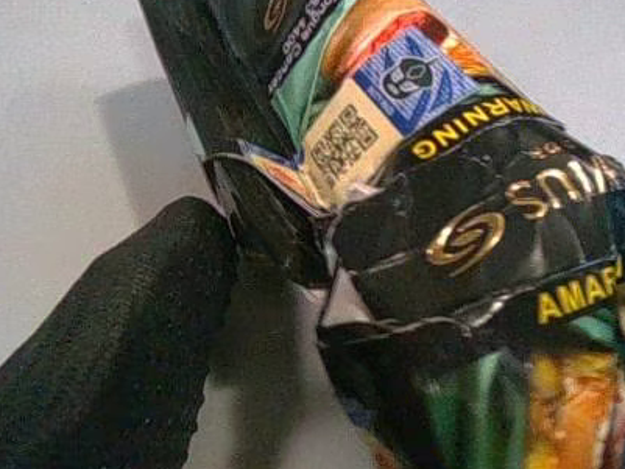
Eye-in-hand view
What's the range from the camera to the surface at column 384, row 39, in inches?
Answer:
3.6
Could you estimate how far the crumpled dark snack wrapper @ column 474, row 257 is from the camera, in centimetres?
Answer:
6.8
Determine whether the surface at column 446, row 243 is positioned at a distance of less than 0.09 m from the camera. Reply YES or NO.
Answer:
YES.
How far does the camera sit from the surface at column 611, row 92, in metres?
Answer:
0.134
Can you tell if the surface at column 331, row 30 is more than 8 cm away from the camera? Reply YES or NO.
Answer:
YES.
